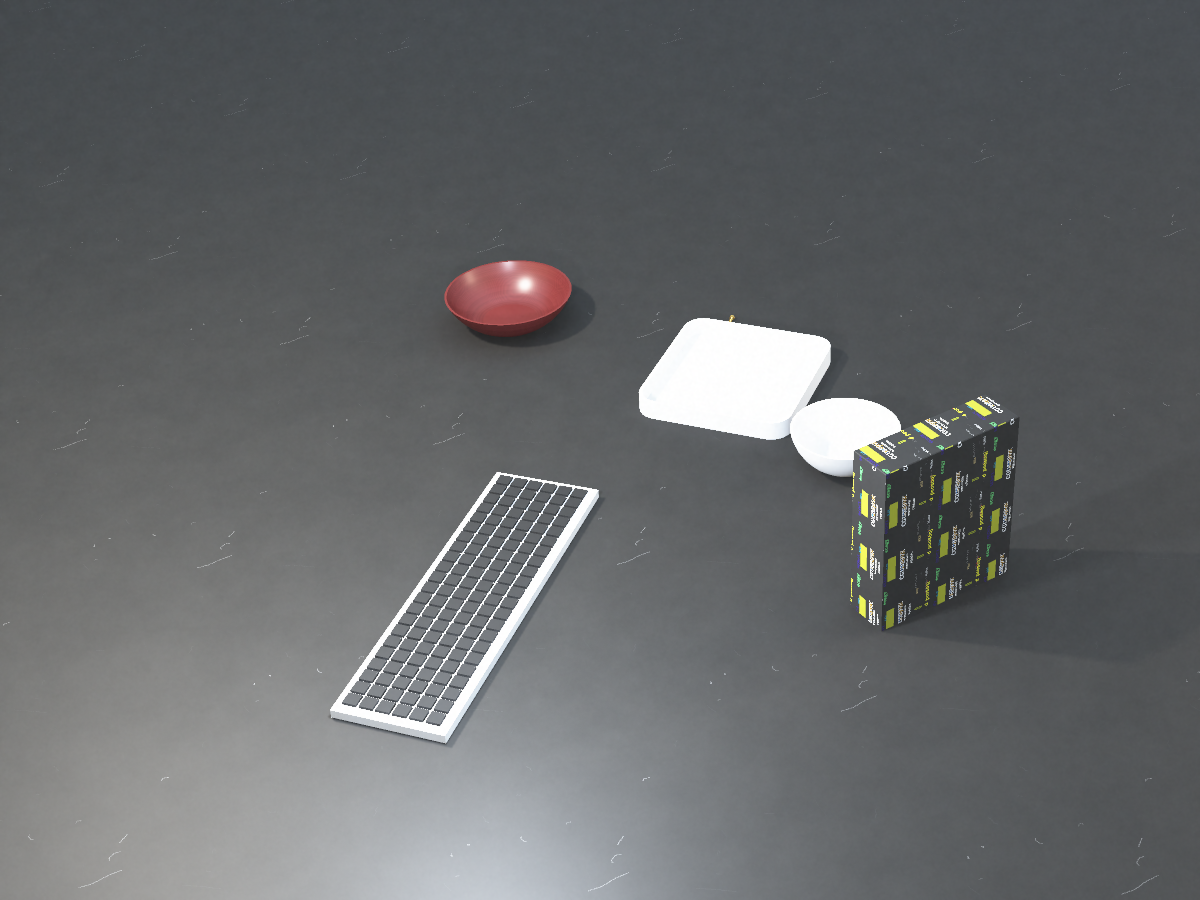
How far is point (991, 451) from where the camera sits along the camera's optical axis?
2.010 meters

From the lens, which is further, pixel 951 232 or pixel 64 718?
pixel 951 232

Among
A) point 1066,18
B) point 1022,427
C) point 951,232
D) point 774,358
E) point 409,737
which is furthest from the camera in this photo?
point 1066,18

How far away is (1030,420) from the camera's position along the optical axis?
92.88 inches

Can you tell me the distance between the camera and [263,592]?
85.59 inches

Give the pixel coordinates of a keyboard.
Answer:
(465, 608)

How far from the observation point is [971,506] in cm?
203.6

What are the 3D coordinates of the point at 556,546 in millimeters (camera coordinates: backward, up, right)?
(-2188, -109, -49)

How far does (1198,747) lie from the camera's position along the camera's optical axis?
74.33 inches

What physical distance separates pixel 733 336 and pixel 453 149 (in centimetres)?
73.4

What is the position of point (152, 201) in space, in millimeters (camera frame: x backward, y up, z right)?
(-2980, 382, -687)

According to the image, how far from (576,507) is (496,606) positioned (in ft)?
0.627

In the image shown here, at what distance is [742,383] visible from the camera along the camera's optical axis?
245.9cm

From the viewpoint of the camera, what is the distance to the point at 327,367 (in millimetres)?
2556

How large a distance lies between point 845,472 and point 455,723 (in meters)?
0.574

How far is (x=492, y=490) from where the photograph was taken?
7.474 feet

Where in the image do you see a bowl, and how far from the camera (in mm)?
[839, 432], 2340 mm

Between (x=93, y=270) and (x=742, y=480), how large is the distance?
42.59 inches

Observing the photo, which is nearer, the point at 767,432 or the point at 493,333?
the point at 767,432
